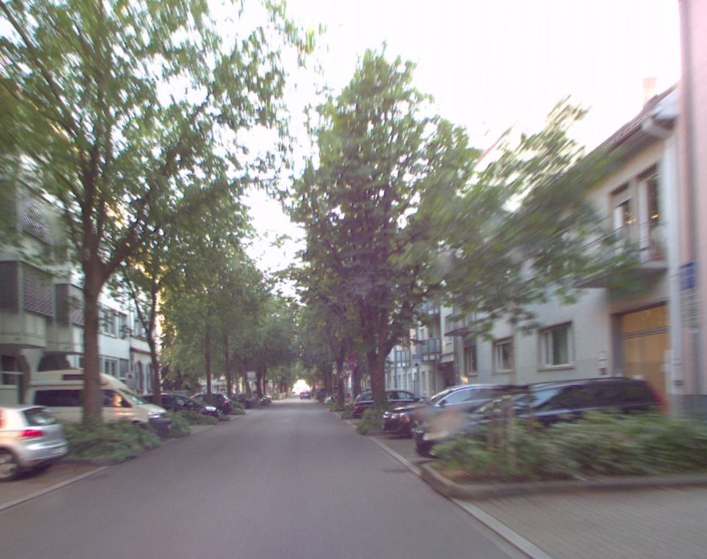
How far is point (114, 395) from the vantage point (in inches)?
820

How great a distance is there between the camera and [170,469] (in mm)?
12304

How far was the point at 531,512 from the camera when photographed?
23.5 feet

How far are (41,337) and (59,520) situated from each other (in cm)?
1744

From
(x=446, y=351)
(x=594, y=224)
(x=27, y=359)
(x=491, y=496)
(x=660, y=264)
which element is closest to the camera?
(x=491, y=496)

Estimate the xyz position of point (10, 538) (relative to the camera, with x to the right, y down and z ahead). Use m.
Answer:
(-3.89, 2.86, 6.26)

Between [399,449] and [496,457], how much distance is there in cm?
648

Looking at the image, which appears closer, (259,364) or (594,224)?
(594,224)

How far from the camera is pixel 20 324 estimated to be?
21.1 m

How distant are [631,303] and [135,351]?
103 ft

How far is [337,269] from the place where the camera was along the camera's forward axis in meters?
24.0

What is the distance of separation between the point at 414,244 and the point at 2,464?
28.6ft

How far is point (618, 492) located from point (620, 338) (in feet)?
36.0

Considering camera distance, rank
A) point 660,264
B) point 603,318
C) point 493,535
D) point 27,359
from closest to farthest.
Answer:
point 493,535
point 660,264
point 603,318
point 27,359

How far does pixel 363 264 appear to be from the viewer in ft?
65.7

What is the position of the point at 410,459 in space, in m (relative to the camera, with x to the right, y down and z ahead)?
(1.18, 3.79, 12.82)

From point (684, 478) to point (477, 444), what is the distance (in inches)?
129

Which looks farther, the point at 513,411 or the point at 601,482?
the point at 513,411

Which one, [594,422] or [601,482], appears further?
[594,422]

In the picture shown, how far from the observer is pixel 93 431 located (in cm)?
1504

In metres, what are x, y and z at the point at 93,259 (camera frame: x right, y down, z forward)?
(-6.76, -0.49, 15.62)

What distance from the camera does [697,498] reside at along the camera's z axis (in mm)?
7591

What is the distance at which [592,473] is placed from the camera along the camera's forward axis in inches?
344
